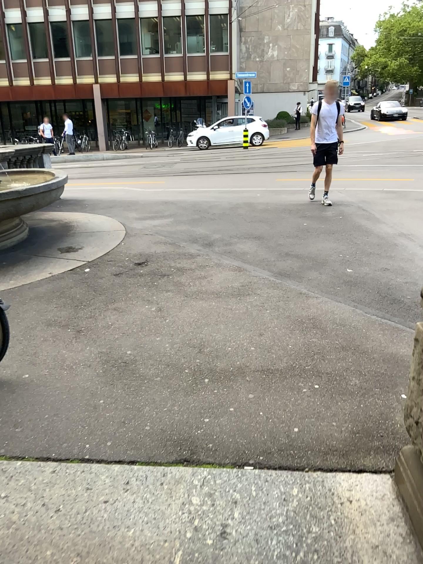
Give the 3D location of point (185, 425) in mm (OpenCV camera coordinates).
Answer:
(-130, 759, 2385)

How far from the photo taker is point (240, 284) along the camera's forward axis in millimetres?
4395

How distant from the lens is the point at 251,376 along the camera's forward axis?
283 centimetres

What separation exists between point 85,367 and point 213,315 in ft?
3.78

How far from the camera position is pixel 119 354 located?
10.3 feet

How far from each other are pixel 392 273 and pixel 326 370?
77.3 inches

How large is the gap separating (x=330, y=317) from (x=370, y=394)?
1.09 meters

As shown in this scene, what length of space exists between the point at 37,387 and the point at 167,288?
5.85 feet

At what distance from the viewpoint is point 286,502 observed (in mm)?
1885

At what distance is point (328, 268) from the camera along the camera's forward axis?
4.67 meters

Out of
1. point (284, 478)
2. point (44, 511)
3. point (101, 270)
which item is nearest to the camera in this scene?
point (44, 511)

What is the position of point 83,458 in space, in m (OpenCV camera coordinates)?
(-0.59, 0.84, 2.17)

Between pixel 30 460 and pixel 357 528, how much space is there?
145 centimetres

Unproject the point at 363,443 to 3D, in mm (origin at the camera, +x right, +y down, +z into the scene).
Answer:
(718, 784, 2205)

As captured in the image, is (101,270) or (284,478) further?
(101,270)

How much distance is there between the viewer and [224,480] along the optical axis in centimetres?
201

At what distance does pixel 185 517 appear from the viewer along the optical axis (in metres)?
1.82

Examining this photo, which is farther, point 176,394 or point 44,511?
point 176,394

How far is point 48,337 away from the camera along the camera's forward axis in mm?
3426

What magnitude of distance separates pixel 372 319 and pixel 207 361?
1.37 metres

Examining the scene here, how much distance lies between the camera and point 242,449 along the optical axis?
7.19 ft

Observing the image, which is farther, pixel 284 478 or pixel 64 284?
pixel 64 284

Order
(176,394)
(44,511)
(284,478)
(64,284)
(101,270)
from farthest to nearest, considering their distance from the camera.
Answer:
(101,270) > (64,284) > (176,394) > (284,478) > (44,511)
